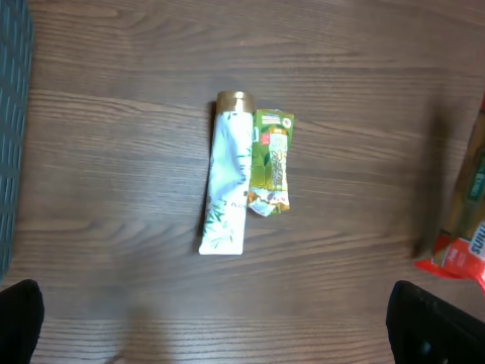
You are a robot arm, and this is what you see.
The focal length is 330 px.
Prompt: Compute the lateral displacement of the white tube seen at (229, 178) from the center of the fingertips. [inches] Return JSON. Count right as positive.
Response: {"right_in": 1}

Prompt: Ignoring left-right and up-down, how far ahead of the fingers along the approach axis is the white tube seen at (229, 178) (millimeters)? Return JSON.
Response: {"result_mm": 309}

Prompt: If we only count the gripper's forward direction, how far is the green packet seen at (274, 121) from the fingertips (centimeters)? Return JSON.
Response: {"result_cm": 35}

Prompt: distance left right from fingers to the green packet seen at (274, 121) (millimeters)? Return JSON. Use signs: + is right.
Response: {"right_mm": 85}

